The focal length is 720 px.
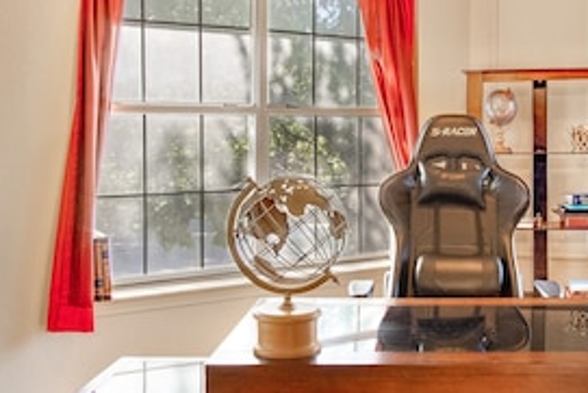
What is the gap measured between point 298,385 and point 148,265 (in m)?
2.25

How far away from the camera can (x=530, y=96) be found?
405cm

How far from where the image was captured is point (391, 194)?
2895mm

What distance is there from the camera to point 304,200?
5.89 feet

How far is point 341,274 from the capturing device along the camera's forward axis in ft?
13.5

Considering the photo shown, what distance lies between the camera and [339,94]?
413 cm

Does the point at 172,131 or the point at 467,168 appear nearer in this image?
the point at 467,168

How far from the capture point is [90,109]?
3451 millimetres

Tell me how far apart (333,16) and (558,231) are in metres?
1.83

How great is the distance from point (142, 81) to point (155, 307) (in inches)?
43.7

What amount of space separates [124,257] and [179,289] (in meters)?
0.31

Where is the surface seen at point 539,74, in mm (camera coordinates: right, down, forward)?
(1327, -657, 3710)

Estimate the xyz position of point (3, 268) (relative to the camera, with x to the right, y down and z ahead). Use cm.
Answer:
(-122, 30, 344)

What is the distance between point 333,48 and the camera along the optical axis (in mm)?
4114

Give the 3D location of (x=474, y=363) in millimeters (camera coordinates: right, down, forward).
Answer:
(426, 393, 1675)

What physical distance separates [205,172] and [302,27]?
3.16 ft

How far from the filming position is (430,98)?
4.20m

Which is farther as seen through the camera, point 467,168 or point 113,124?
point 113,124

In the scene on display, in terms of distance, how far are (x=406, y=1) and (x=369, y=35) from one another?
1.06 feet

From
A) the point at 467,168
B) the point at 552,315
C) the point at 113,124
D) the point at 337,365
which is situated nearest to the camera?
the point at 337,365

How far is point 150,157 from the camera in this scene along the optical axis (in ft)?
12.4

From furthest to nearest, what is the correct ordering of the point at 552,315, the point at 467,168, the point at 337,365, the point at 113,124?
the point at 113,124, the point at 467,168, the point at 552,315, the point at 337,365

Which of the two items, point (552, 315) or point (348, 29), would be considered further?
point (348, 29)
